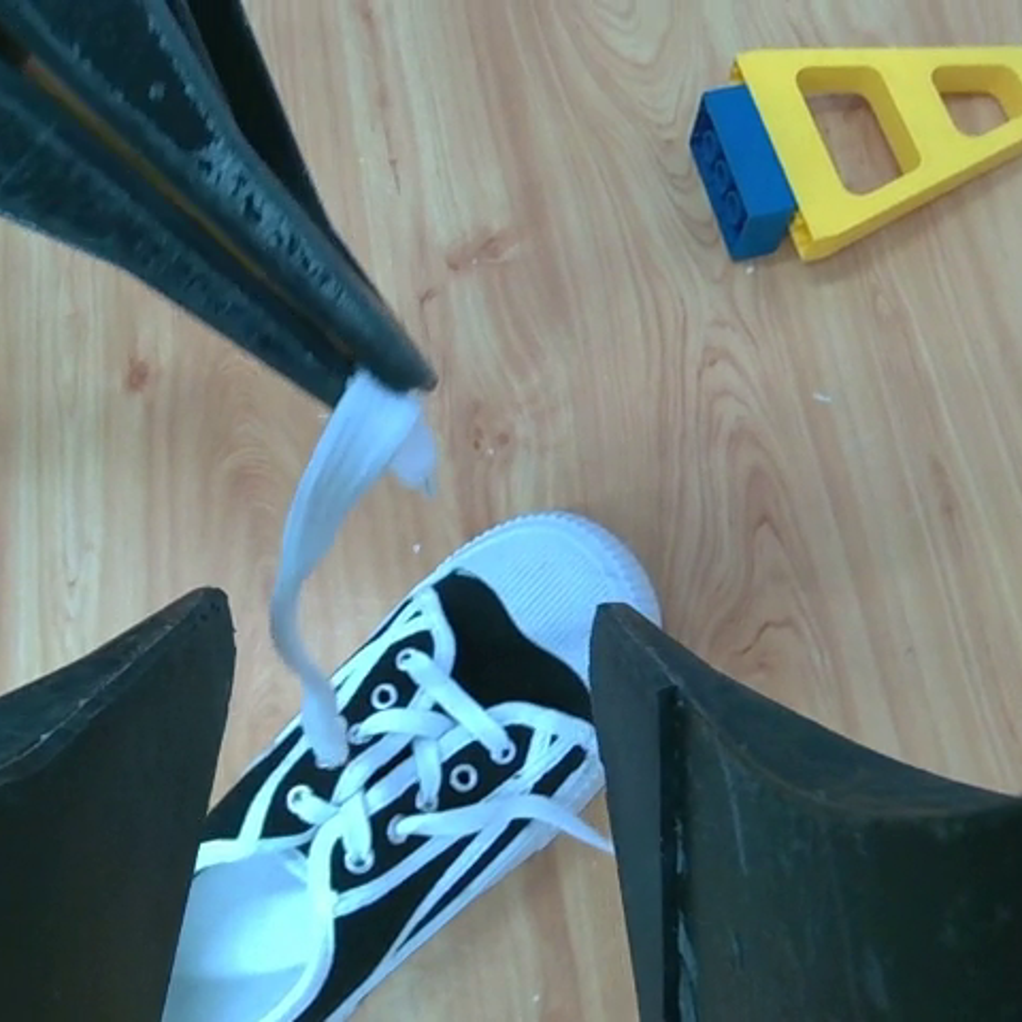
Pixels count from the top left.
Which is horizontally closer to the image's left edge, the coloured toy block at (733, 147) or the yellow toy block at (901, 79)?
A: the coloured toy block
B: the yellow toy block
A
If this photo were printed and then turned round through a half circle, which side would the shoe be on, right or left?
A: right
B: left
A
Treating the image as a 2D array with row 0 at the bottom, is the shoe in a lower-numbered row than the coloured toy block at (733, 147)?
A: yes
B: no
A
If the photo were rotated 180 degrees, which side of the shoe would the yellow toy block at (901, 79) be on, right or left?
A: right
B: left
B
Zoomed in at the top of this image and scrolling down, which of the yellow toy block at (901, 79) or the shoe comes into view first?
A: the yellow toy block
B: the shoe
A
